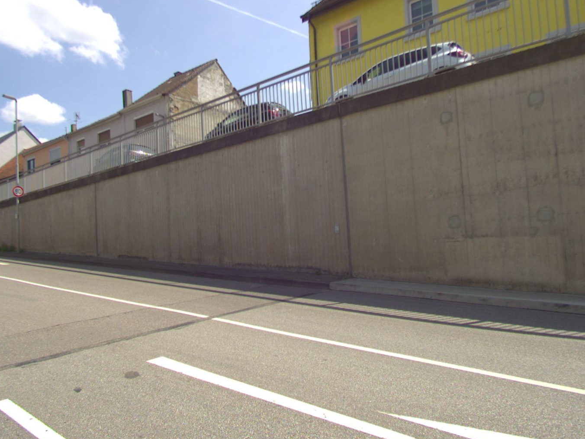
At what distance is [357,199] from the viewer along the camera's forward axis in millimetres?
10502

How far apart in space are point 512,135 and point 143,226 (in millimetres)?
12057

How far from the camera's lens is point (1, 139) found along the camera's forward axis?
5182cm

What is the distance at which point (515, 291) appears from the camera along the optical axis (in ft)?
27.8

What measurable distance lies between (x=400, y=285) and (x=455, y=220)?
5.71 feet

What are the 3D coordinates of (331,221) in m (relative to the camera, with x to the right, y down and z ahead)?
(0.95, 0.05, 10.91)

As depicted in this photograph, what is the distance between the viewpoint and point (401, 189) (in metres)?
9.91

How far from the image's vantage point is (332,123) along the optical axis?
10.9 metres

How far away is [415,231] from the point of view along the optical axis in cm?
970

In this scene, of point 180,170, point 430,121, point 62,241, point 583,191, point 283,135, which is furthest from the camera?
point 62,241

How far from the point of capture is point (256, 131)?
12.3 metres

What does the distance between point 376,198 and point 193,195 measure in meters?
6.40

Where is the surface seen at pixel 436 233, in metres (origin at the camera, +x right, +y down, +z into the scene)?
(3.03, 0.28, 9.46)

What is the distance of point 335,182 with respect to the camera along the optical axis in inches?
427

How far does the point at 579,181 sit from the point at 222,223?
8844 millimetres

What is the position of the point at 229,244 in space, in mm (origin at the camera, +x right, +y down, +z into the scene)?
(-1905, 733, 12956)

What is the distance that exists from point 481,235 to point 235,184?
271 inches

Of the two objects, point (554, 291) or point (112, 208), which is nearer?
point (554, 291)

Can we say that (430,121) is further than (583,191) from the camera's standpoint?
Yes

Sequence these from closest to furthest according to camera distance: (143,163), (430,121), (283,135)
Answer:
(430,121) < (283,135) < (143,163)

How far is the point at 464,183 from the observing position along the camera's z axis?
9.18m

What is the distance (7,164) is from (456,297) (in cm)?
5415

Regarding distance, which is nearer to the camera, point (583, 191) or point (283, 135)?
point (583, 191)
